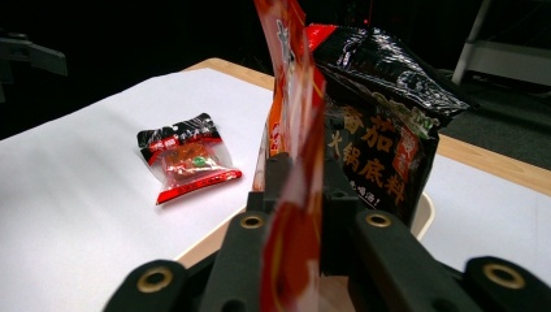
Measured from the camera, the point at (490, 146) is 137cm away.
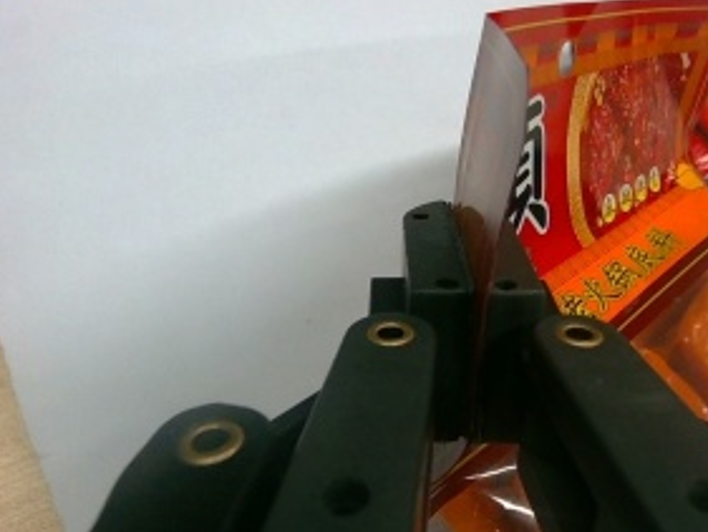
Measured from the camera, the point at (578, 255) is 14cm away.
